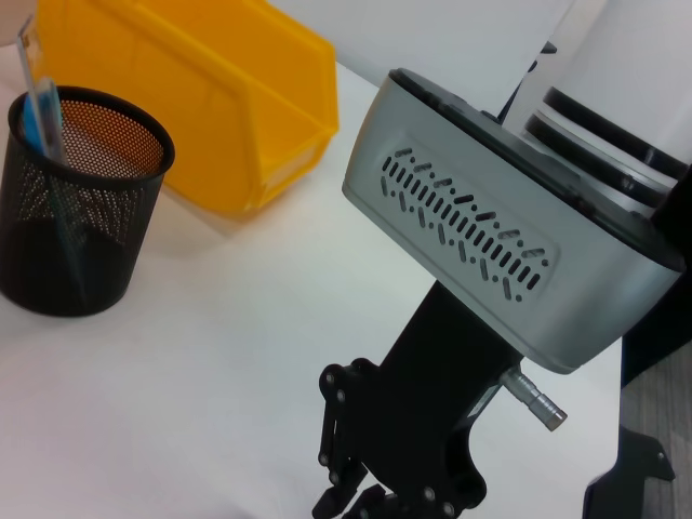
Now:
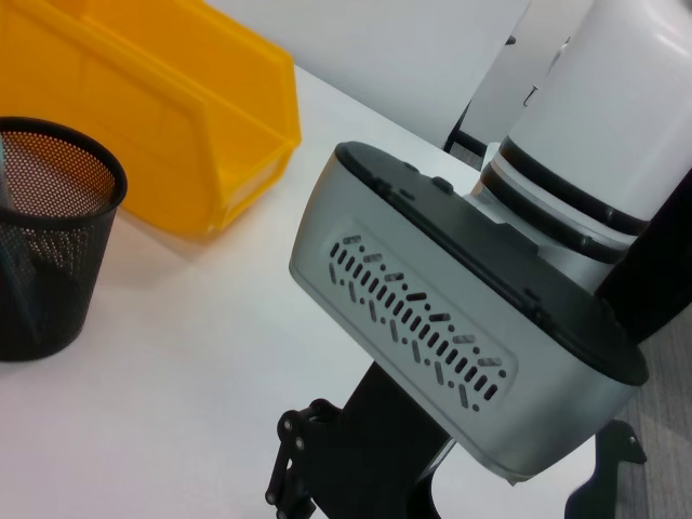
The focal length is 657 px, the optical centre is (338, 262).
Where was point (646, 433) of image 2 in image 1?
[676, 452]
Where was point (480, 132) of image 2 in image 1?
hidden
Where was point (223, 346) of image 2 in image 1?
[256, 318]
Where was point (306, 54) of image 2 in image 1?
[347, 51]
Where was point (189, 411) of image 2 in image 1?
[222, 374]
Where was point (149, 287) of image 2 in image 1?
[189, 258]
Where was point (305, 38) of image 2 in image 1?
[346, 35]
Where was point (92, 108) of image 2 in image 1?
[142, 87]
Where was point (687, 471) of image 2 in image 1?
out of view
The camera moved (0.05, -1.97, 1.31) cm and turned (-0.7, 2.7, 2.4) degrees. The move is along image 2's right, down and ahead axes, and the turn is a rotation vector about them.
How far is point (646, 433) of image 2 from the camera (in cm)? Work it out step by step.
Match in image 1: (676, 452)
Lens distortion: small
With the camera's turn undone = (676, 452) rotated by (0.7, -2.7, -2.4) degrees = (644, 426)
Shift in y = 426 - 433 = -7 px, too small to triangulate
Estimated depth ≈ 189.7 cm
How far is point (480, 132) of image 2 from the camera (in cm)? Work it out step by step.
Match in image 1: hidden, so can't triangulate
Estimated depth ≈ 279.8 cm
